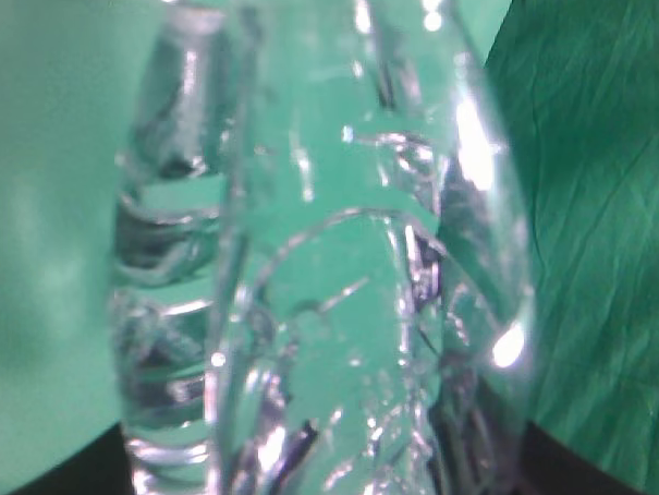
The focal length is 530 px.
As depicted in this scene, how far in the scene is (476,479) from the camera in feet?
0.28

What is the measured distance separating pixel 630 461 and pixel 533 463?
1.168 feet

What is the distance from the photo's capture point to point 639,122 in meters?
0.42

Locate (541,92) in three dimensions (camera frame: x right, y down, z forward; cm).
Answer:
(18.2, -13.4, 45.8)

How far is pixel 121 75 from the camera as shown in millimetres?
158

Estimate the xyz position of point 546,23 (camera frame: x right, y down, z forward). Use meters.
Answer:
(0.195, -0.202, 0.478)

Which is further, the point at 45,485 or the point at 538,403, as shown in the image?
the point at 538,403

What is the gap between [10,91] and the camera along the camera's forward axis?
132 millimetres

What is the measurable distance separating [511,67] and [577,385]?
274mm

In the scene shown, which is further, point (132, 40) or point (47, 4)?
point (132, 40)

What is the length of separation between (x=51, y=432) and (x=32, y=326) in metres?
0.04

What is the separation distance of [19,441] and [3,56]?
105mm

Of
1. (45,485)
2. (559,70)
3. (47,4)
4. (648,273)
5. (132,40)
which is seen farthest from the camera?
(559,70)

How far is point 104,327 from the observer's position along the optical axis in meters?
0.17

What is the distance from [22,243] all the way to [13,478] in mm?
68

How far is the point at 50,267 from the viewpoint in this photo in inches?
5.98

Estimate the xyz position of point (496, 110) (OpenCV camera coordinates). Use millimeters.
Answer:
(145, -119, 463)

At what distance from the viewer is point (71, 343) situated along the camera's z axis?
16.3 cm

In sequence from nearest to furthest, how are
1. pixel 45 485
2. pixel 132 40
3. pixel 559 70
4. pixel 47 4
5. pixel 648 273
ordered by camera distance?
pixel 45 485 → pixel 47 4 → pixel 132 40 → pixel 648 273 → pixel 559 70

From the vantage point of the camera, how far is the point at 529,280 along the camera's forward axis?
41.5cm

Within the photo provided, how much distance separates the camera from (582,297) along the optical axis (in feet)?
1.32

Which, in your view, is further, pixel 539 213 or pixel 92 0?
pixel 539 213

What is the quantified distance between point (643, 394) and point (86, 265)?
368 millimetres
